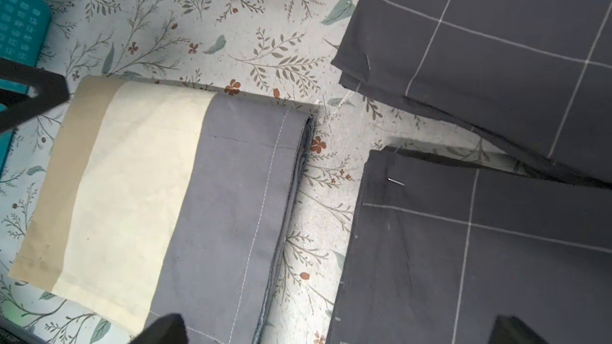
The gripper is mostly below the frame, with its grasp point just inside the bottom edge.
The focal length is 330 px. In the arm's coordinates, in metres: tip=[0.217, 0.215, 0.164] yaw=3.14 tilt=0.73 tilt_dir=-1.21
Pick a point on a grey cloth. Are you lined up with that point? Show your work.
Grey cloth: at (217, 276)
Spot straight below the gripper: (403, 272)
Error right in the picture ≈ -0.149 m
Error up in the picture ≈ -0.009 m
Picture right, in the arm's axes = (cos(yaw), sin(yaw)) = (cos(3.14), sin(3.14)) = (-1.000, 0.002)
Picture up, in the arm's axes = (-sin(yaw), cos(yaw)) = (-0.002, -1.000)
Move = error right * picture right + error up * picture up = -0.149 * (-1.000, 0.002) + (-0.009) * (-0.002, -1.000) = (0.149, 0.009) m
New position = tip + move = (0.217, 0.215) + (0.149, 0.009) = (0.366, 0.224) m
Distance to move = sqrt(0.149^2 + 0.009^2) = 0.149 m
Lined up (within 0.02 m)? 0.149 >= 0.02, so no
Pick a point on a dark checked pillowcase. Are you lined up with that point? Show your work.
Dark checked pillowcase: at (563, 11)
Spot straight below the gripper: (403, 272)
Error right in the picture ≈ 0.112 m
Error up in the picture ≈ 0.159 m
Picture right, in the arm's axes = (cos(yaw), sin(yaw)) = (cos(3.14), sin(3.14)) = (-1.000, 0.002)
Picture up, in the arm's axes = (-sin(yaw), cos(yaw)) = (-0.002, -1.000)
Move = error right * picture right + error up * picture up = 0.112 * (-1.000, 0.002) + 0.159 * (-0.002, -1.000) = (-0.112, -0.159) m
New position = tip + move = (0.217, 0.215) + (-0.112, -0.159) = (0.105, 0.056) m
Distance to move = sqrt((-0.112)^2 + (-0.159)^2) = 0.194 m
Lined up (within 0.02 m)? 0.194 >= 0.02, so no
